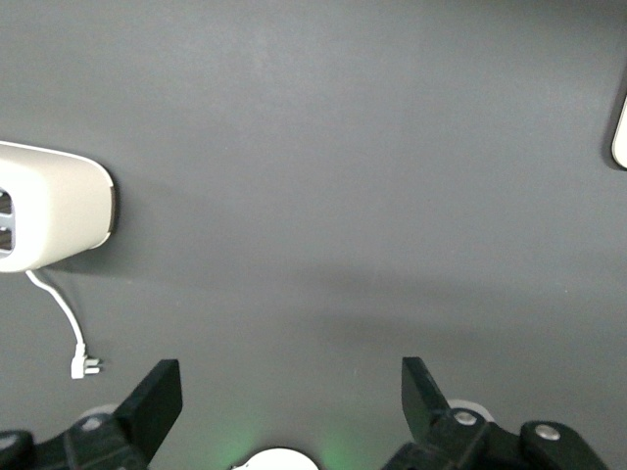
(1) Checking: how far is the plug near [77, 368] from my camera right now?
Solution: Roughly 61.5 centimetres.
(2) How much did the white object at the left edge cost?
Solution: Can't tell from the photo
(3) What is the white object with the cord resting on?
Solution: A grey surface
(4) Judging from the image, how far is the spot at pixel [80, 15] from the point near [55, 207]?
Solution: Roughly 28.5 centimetres.
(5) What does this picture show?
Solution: A plain grey surface seen from above two black gripper fingers, with a white device with a short cord and plug at the left and parts of other white objects at the right and bottom edges.
(6) The point near [55, 207] or the spot at pixel [184, 147], farther from camera?
Solution: The spot at pixel [184, 147].
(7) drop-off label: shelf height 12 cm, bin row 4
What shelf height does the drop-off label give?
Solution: 12 cm
